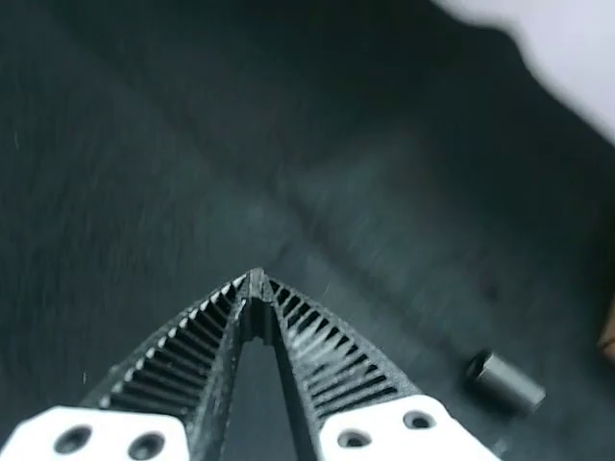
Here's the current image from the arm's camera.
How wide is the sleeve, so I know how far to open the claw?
~0.020 m.
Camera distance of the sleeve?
~0.222 m.
